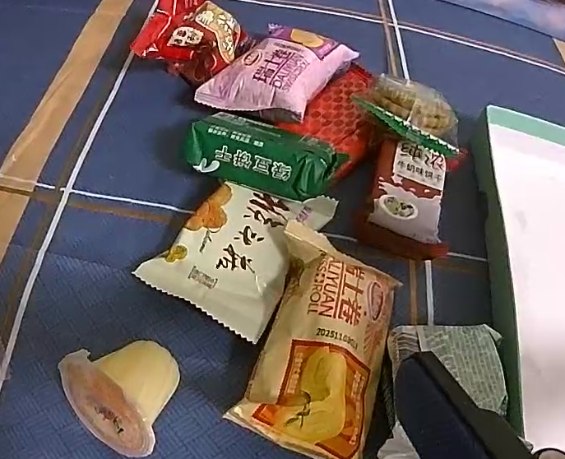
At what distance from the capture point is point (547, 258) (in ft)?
0.924

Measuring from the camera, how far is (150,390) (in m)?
0.183

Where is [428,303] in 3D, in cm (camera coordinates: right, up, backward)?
(7.7, -3.8, -25.5)

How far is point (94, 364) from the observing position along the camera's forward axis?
6.85 inches

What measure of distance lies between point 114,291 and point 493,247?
0.664 feet

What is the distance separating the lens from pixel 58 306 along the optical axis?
0.218 metres

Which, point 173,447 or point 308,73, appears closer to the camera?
point 173,447

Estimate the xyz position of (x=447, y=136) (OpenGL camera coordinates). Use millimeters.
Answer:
(96, 51, -275)

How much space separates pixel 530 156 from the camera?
0.328 metres

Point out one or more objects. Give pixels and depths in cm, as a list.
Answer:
- jelly cup (123, 387): 17.1 cm

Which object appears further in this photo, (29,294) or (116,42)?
(116,42)

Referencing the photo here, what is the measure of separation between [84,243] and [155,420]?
97 millimetres

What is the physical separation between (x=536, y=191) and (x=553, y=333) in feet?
0.333

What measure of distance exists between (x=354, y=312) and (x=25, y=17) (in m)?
0.337

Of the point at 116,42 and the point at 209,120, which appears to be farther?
the point at 116,42

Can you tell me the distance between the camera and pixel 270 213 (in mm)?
247

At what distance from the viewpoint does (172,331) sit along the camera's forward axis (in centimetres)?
22.3

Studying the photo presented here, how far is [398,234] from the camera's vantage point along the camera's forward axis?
0.255m
